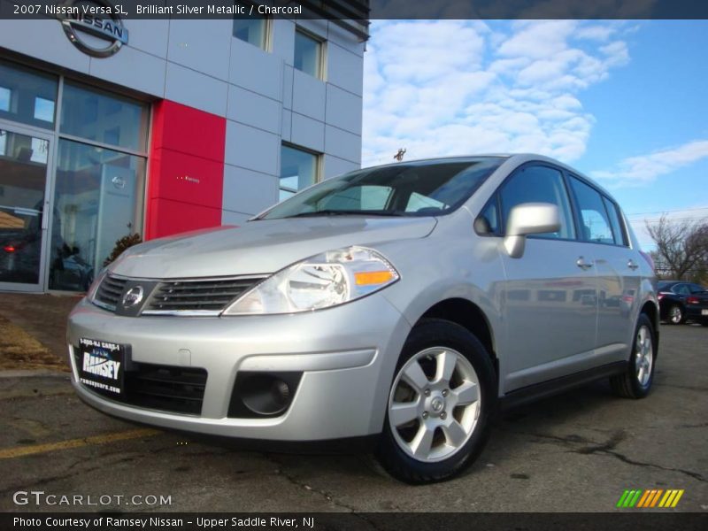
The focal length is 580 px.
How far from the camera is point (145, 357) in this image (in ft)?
7.33

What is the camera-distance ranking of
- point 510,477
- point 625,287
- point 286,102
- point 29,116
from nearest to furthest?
point 510,477, point 625,287, point 29,116, point 286,102

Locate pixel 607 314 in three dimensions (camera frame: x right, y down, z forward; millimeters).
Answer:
(1645, 319, 3779)

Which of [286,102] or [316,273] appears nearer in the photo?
[316,273]

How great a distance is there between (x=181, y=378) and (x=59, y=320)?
16.1 feet

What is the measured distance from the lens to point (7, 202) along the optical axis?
27.5 ft

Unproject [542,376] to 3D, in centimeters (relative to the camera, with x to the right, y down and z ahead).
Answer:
(101, 60, 312)

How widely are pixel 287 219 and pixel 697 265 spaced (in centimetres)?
6300

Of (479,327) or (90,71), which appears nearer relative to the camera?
(479,327)

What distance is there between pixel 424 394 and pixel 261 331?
758mm

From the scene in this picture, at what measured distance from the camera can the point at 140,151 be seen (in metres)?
9.98

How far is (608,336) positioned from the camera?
3.81m

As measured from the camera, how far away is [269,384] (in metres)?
2.14

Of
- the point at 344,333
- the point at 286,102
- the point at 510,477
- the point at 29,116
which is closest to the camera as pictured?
the point at 344,333

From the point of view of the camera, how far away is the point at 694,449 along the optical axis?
3160 mm

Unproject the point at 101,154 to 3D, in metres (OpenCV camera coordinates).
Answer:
(-4.15, -1.83, 9.57)

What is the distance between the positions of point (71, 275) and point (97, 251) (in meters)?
0.59

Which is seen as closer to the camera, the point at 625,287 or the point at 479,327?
the point at 479,327

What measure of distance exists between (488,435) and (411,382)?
1.94 feet

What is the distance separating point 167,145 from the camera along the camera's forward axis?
9859mm

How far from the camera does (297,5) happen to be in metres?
12.4

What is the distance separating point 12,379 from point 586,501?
3720 mm

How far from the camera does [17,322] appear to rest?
5.99 meters
